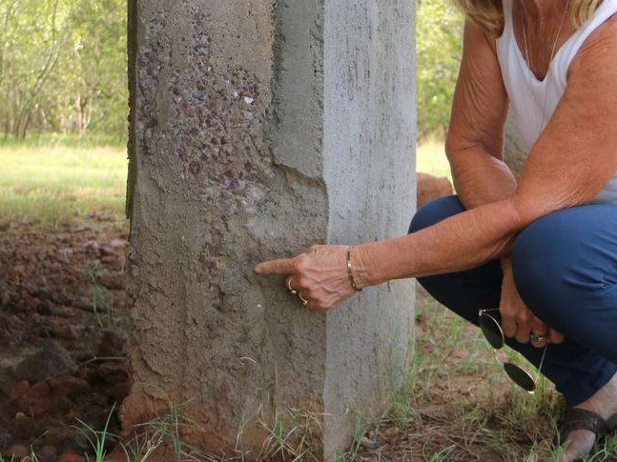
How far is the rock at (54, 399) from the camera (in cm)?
297.9
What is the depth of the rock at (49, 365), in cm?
319.9
